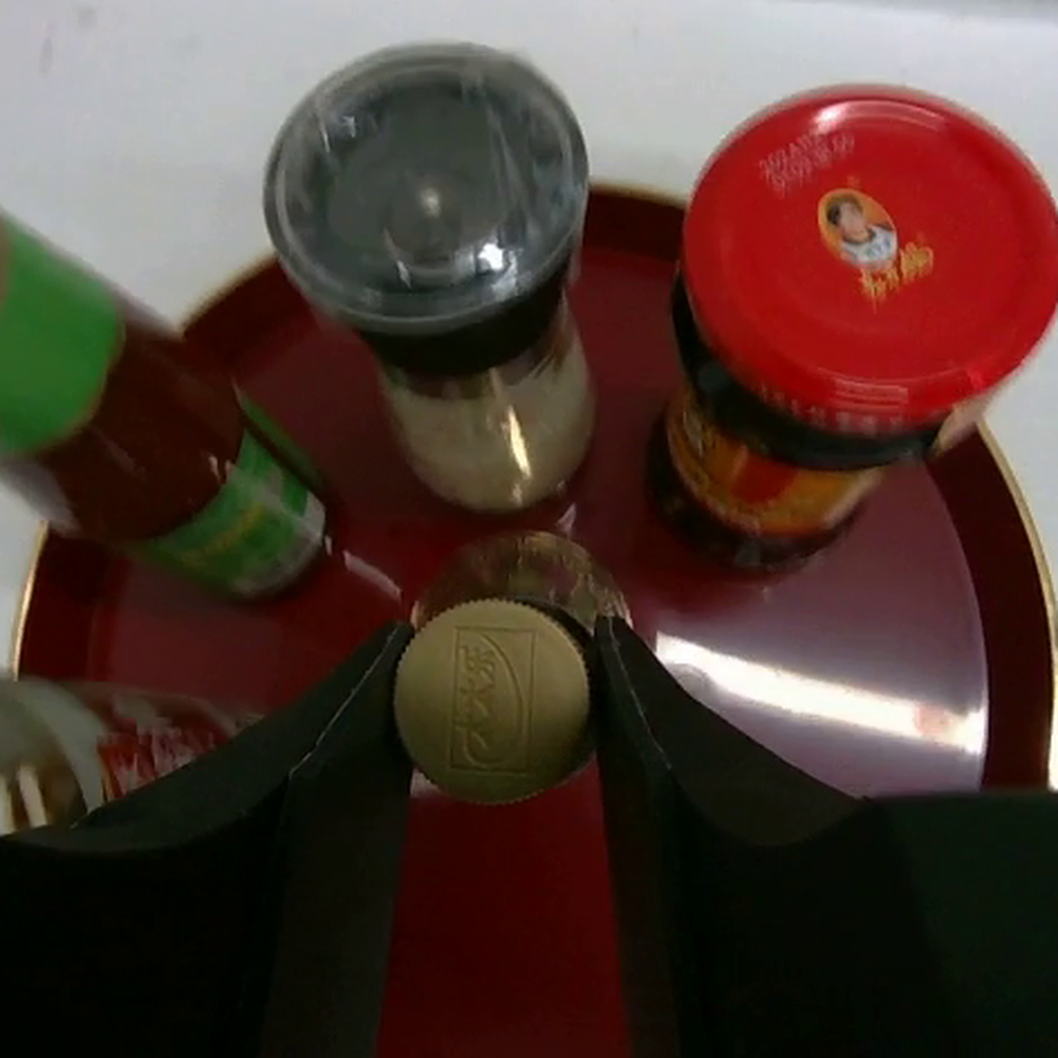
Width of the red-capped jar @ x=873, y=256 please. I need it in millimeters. 63 mm
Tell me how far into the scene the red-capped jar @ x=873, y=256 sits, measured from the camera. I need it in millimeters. 151 mm
